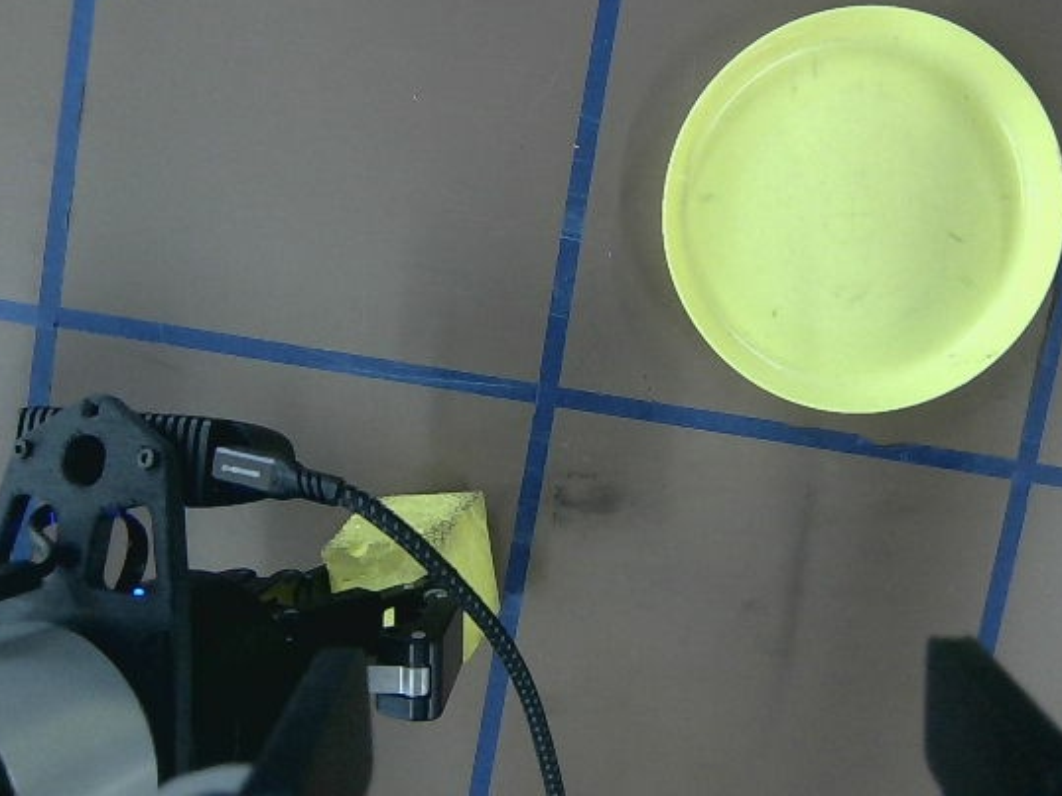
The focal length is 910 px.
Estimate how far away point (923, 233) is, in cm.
42.7
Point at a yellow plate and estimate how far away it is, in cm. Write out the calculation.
Location: (863, 205)
Endpoints: (718, 356), (1009, 64)
Size in the image = √((1009 − 718)² + (356 − 64)²) = 412 px
Real size ≈ 18.5 cm
Depth = focal length × real size ÷ size in the image = 910 × 18.5 ÷ 412 = 40.9 cm
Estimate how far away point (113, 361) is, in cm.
43.7
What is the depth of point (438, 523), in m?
0.395
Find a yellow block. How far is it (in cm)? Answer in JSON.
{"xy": [454, 523], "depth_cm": 40.0}
